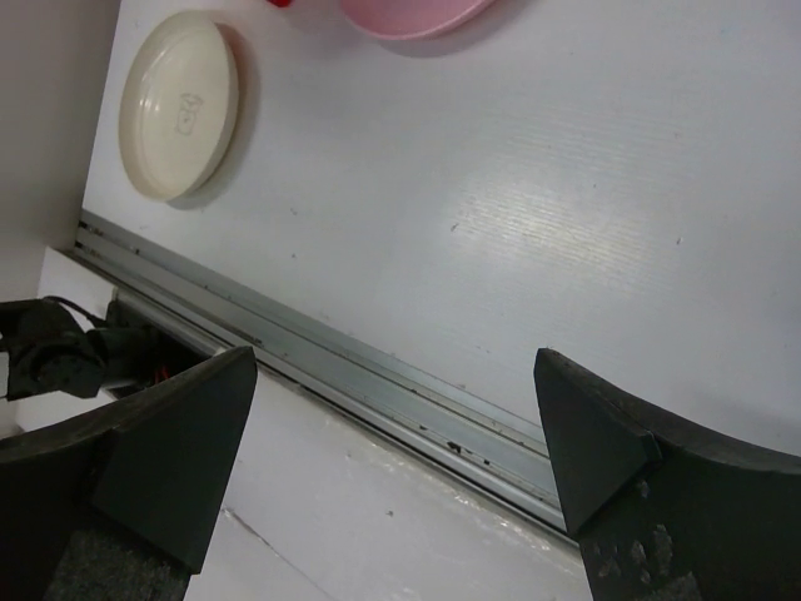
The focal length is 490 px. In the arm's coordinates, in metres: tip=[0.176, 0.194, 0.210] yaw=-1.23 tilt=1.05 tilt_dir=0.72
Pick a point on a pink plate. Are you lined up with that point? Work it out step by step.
Pink plate: at (384, 19)
Going straight down, the gripper lands at: (572, 345)
Gap right in the picture ≈ -0.137 m
Gap up in the picture ≈ 0.255 m
Picture right, in the arm's axes = (cos(yaw), sin(yaw)) = (cos(-1.23), sin(-1.23)) = (0.334, -0.942)
Picture up, in the arm's axes = (-sin(yaw), cos(yaw)) = (0.942, 0.334)
Move = gap right * picture right + gap up * picture up = -0.137 * (0.334, -0.942) + 0.255 * (0.942, 0.334) = (0.194, 0.214) m
Goal = tip + move = (0.176, 0.194) + (0.194, 0.214) = (0.370, 0.408) m
Length of the move = sqrt(0.194^2 + 0.214^2) = 0.289 m
Lined up (within 0.02 m)? 0.289 >= 0.02, so no
